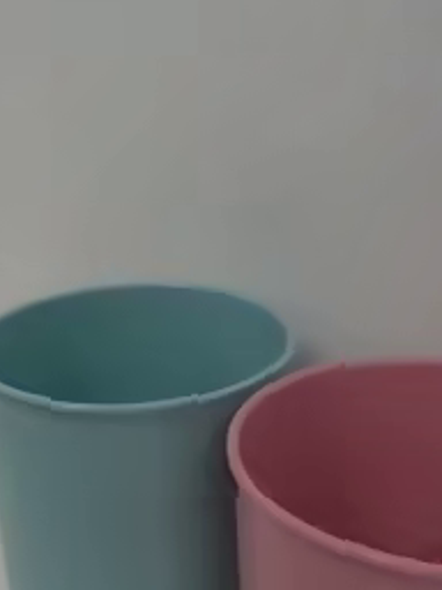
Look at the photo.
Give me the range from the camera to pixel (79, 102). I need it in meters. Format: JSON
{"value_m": 0.583}
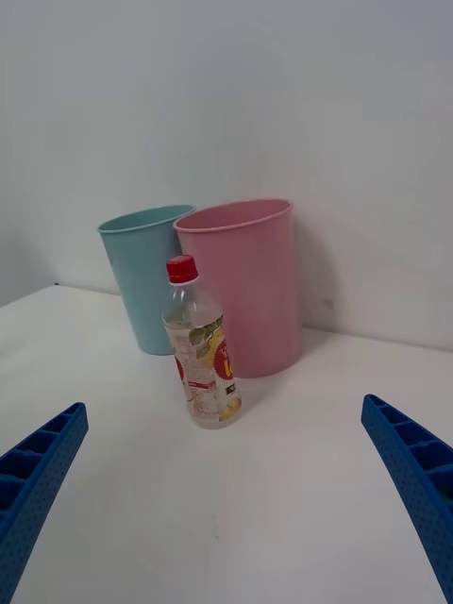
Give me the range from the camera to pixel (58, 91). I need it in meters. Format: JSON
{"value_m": 0.747}
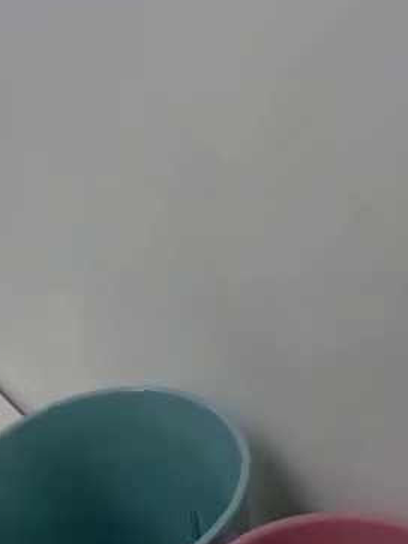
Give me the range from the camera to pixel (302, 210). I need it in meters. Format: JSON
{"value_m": 0.283}
